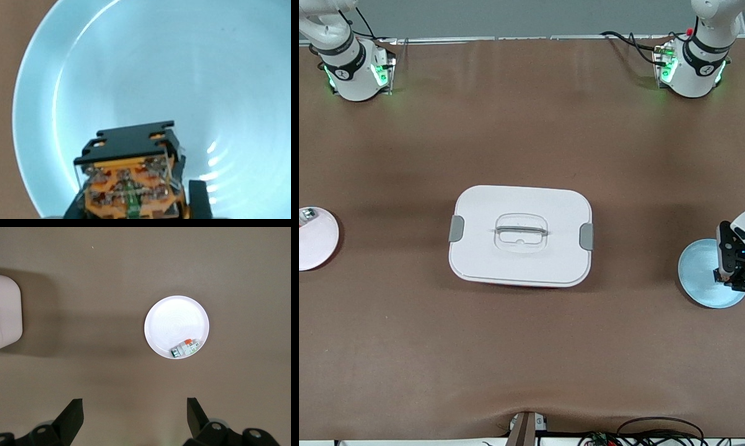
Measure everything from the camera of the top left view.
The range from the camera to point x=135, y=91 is 19.7 centimetres.
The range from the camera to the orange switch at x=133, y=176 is 13.2 centimetres.
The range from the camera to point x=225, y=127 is 19.4 centimetres.
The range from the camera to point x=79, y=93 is 20.2 centimetres.
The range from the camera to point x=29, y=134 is 20.4 centimetres.
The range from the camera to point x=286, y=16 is 17.5 centimetres.
